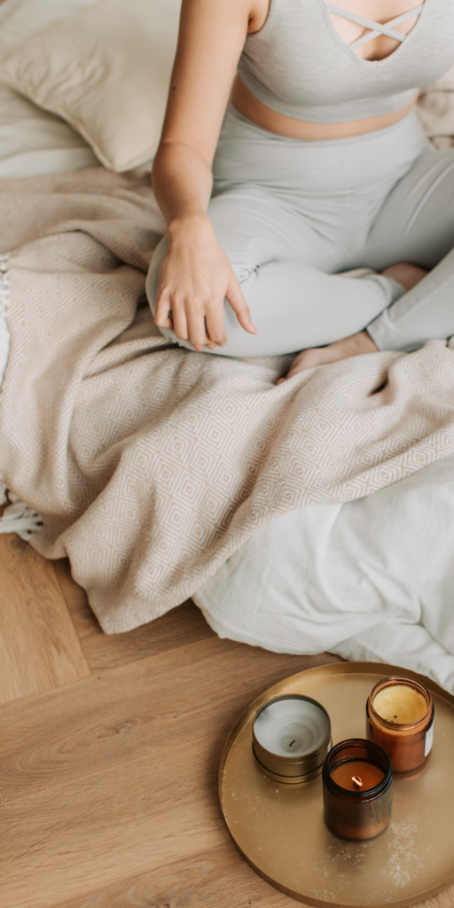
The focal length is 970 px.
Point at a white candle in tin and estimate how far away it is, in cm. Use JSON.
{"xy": [292, 726], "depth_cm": 96.9}
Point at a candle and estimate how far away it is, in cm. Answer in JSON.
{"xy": [356, 789], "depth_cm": 88.3}
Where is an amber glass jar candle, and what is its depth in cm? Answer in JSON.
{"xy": [402, 721], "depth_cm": 92.5}
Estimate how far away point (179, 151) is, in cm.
112.4
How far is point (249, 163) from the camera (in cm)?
129.6
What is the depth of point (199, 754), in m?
1.03
